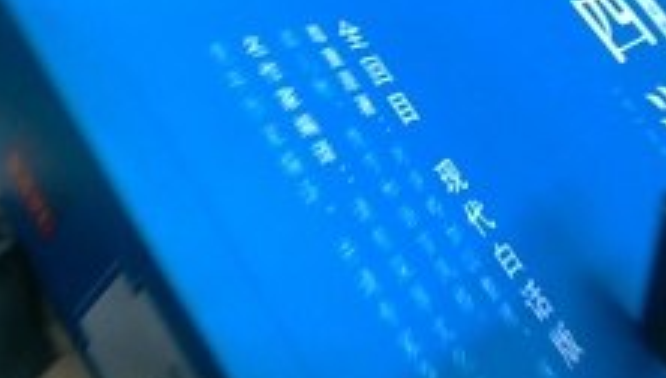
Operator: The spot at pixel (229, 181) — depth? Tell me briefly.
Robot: 0.075 metres or so.
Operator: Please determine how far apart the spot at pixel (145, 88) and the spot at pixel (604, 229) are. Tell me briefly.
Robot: Looks like 0.079 metres.
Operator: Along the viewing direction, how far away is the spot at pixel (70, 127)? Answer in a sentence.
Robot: It's about 0.069 metres away.
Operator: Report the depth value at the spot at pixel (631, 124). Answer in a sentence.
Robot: It's about 0.135 metres away.
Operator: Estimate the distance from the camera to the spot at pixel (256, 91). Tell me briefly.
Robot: Close to 0.084 metres.
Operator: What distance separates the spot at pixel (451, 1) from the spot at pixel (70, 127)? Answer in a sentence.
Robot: It's about 0.078 metres.
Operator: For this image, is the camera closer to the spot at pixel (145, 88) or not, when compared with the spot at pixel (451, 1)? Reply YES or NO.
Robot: YES
